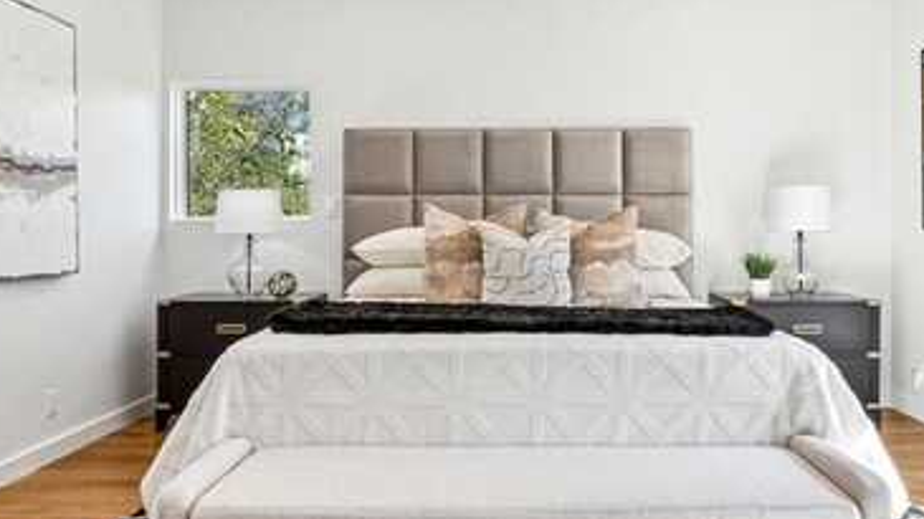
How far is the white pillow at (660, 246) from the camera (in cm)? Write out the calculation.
Endpoints: (634, 250), (691, 250)
Physical span ≈ 31.6 cm
Apparent span = 691 − 634 = 57 px
Focal length ≈ 750 px
Depth = focal length × physical span / apparent span = 750 × 31.6 / 57 = 415.8 cm
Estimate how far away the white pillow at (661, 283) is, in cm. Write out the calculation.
Endpoints: (638, 271), (690, 298)
Physical span ≈ 30.9 cm
Apparent span = √((690 − 638)² + (298 − 271)²) = 59 px
Depth = focal length × physical span / apparent span = 750 × 30.9 / 59 = 392.8 cm
